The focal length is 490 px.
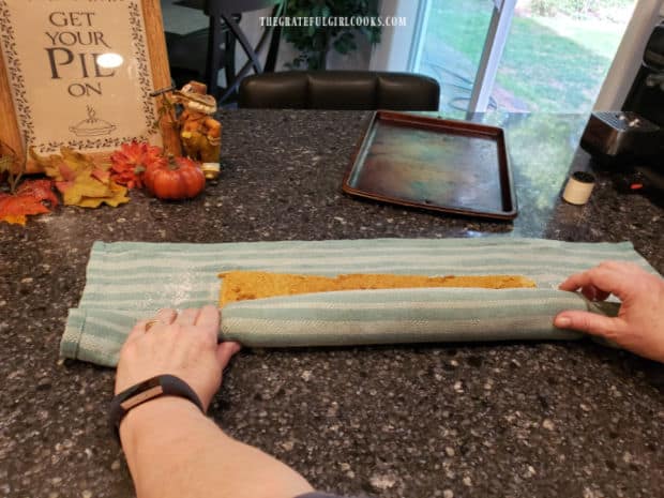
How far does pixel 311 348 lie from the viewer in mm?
668

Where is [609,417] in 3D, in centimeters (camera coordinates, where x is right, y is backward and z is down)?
(35, -61, 21)

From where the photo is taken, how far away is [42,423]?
552 millimetres

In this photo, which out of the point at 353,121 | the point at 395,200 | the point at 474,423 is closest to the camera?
the point at 474,423

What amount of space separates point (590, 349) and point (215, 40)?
1923 millimetres

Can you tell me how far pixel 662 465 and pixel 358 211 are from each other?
2.04 feet

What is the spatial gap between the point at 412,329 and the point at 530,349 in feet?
0.60

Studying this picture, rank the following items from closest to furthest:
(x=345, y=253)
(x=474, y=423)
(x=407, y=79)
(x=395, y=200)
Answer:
(x=474, y=423), (x=345, y=253), (x=395, y=200), (x=407, y=79)

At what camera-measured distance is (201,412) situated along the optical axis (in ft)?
1.77

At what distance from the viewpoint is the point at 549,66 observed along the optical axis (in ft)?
9.97

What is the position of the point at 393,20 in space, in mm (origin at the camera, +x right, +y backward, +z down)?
(379, -3008, -1405)

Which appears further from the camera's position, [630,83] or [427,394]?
[630,83]

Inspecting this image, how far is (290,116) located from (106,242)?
0.70 meters

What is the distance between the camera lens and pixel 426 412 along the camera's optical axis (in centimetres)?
59

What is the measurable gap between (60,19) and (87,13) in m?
0.05

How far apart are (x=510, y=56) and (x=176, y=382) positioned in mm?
2980

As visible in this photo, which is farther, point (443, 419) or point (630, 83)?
point (630, 83)

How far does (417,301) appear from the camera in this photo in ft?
2.17

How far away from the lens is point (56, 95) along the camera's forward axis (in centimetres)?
91

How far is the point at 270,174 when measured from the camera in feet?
3.53

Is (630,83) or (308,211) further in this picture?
(630,83)

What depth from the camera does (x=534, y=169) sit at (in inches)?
47.4

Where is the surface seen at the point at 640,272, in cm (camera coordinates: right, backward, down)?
(44, -69, 3)
